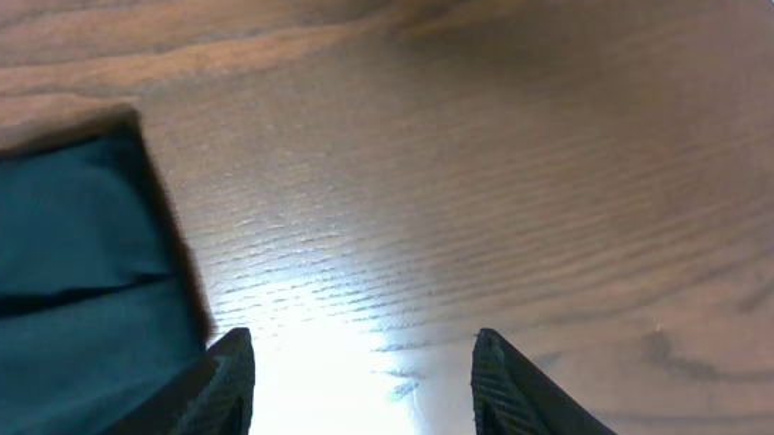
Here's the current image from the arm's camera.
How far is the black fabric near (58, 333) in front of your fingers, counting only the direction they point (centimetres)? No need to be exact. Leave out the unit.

12

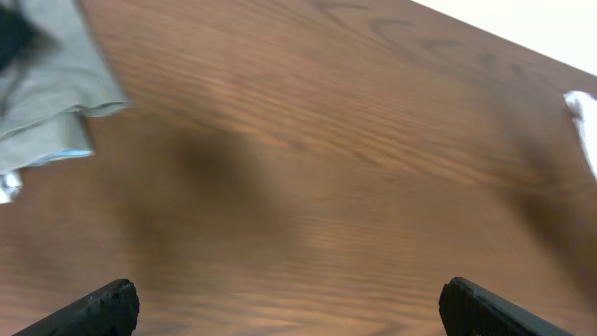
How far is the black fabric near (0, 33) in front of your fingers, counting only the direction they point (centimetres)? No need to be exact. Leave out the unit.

17

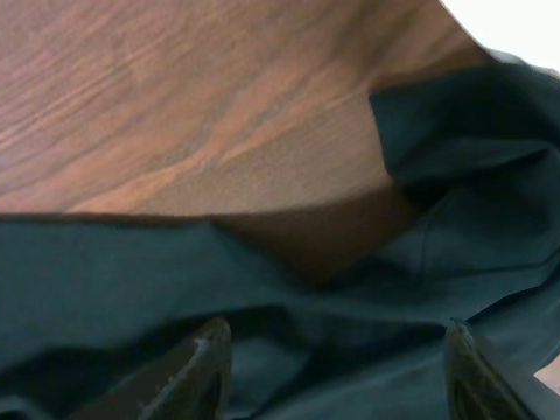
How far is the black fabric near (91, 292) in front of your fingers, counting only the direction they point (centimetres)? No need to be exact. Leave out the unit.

14

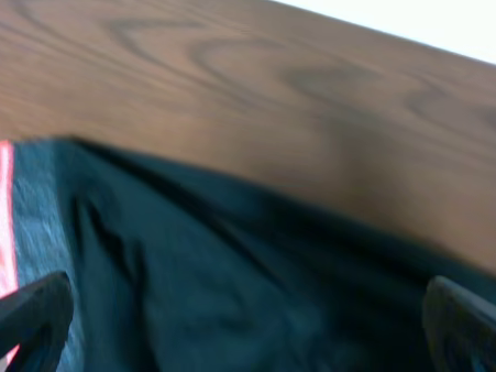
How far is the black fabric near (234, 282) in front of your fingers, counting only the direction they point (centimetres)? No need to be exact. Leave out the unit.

16

